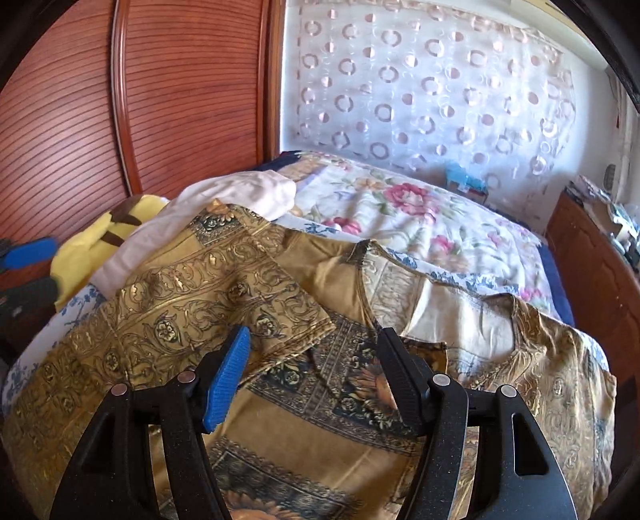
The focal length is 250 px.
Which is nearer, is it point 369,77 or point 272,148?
point 272,148

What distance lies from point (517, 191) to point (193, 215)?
2.035 metres

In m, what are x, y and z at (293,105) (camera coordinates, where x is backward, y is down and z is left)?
(-1.750, -1.345, 0.175)

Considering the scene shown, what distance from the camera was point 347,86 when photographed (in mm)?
1482

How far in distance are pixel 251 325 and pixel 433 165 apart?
187.1 cm

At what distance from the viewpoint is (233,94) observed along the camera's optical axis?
30.92 inches

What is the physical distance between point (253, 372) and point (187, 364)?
5.0cm

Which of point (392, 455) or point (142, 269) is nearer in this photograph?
point (392, 455)

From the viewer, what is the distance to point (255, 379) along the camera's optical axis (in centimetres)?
14.8

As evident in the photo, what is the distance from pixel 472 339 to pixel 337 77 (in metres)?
1.966

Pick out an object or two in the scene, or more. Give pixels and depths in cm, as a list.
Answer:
- gold patterned shirt (304, 400): 14.0 cm
- floral quilt (420, 232): 76.9 cm

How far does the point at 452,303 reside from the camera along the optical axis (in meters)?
0.205

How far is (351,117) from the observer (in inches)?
64.55

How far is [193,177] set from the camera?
801 millimetres

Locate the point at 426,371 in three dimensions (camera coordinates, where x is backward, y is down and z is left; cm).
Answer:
(-7.6, 3.8, -4.0)

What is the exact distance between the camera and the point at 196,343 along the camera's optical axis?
0.159 m

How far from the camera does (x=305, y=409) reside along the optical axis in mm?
135

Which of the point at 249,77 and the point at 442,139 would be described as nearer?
the point at 249,77
